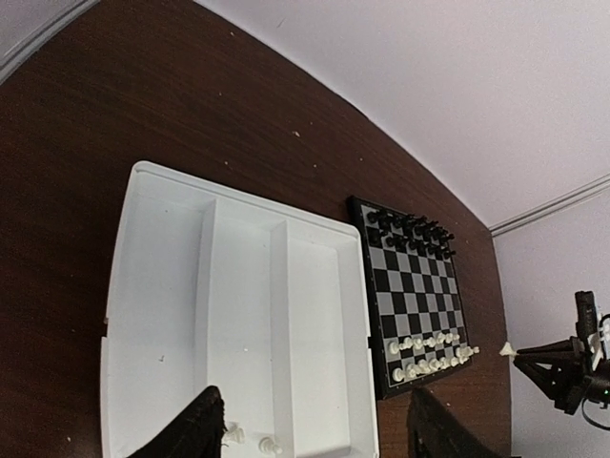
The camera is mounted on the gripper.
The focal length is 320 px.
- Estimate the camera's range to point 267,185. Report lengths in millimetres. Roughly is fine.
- About 382 mm from the camera.
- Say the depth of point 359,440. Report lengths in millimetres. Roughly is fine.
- The camera is 309 mm from point 359,440.
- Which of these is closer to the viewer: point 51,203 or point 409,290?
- Point 51,203 is closer to the camera.
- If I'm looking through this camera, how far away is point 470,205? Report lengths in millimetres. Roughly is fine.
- Somewhere near 868 mm.
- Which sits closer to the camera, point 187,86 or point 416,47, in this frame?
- That's point 187,86.
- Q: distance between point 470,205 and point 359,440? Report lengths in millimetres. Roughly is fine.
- Straight line: 764 mm.
